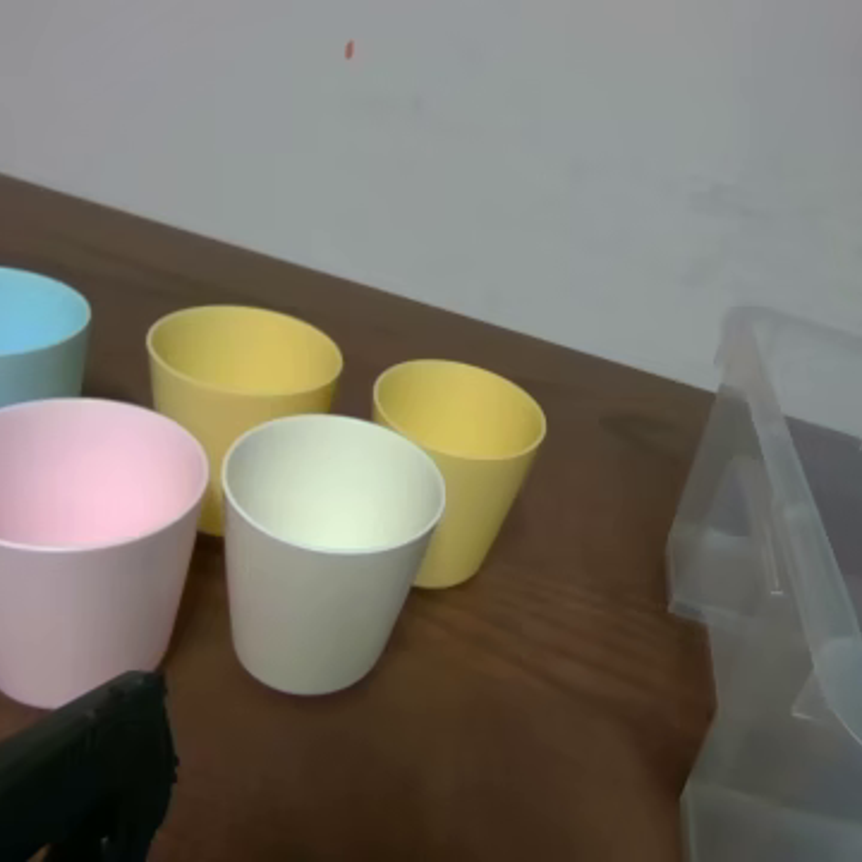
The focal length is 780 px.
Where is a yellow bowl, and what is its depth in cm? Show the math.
Pixel: (465, 415)
Edge pixels: (447, 362), (490, 544)
Apparent size = √((490 - 447)² + (544 - 362)²) = 187 px
Physical size ≈ 8.6 cm
Distance from the camera = focal length · physical size / apparent size = 780 · 8.6 / 187 = 35.9 cm
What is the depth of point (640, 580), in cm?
40.4
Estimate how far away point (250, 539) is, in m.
0.241
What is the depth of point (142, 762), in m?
0.089
